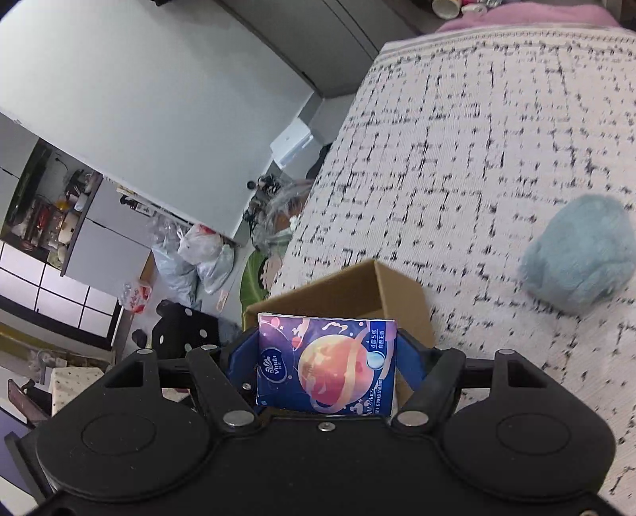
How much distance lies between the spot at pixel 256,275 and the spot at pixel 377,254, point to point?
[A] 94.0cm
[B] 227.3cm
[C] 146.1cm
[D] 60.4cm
[A] 94.0cm
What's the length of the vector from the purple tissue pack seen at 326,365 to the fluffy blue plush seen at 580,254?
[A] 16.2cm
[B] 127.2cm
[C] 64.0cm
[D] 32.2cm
[A] 16.2cm
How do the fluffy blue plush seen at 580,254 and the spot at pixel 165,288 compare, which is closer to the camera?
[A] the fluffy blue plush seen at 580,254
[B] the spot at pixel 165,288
[A] the fluffy blue plush seen at 580,254
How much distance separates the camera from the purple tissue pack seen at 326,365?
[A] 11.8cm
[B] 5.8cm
[A] 11.8cm
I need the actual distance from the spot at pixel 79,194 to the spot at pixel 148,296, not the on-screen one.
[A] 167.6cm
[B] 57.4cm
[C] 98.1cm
[C] 98.1cm
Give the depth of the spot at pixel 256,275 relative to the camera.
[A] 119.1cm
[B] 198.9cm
[A] 119.1cm
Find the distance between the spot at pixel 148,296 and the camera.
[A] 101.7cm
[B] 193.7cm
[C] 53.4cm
[B] 193.7cm
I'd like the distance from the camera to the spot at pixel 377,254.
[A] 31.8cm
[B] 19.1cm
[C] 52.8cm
[A] 31.8cm
